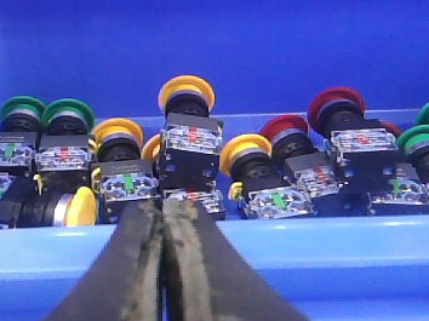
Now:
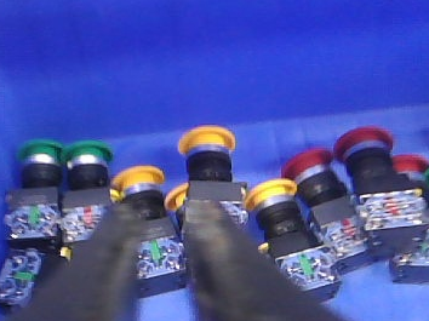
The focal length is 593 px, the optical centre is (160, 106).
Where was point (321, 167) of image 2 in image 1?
[296, 130]
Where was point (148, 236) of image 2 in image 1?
[122, 171]
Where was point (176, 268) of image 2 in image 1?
[147, 196]
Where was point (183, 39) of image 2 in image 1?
[170, 4]
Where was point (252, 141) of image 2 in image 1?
[231, 125]
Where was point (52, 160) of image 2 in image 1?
[34, 114]
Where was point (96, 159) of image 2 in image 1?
[77, 115]
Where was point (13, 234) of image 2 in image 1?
out of view
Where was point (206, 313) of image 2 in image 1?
on the gripper
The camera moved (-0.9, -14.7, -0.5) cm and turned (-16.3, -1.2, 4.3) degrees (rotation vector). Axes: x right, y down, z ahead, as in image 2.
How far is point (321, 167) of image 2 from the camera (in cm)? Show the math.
Match in image 1: (296, 130)
Lens distortion: small
Without the rotation = (296, 130) rotated by (16.3, 1.2, -4.3) degrees = (309, -53)
Shift in y = -53 - 167 = -220 px
Pixels from centre = -53 - 106 = -159 px
Depth = (focal length × move down - pixels from centre × move ahead) / shift = (593 × (-14.7) - (-159) × (-0.5)) / (-220) = (-8717.1 - 79.5) / (-220) = -8796.6 / (-220) = 40.0 cm
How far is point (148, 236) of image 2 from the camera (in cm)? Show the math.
Match in image 1: (122, 171)
Lens distortion: small
Without the rotation = (122, 171) rotated by (16.3, 1.2, -4.3) degrees = (133, 3)
Shift in y = 3 - 236 = -233 px
Pixels from centre = 3 - 106 = -103 px
Depth = (focal length × move down - pixels from centre × move ahead) / shift = (593 × (-14.7) - (-103) × (-0.5)) / (-233) = (-8717.1 - 51.5) / (-233) = -8768.6 / (-233) = 37.6 cm
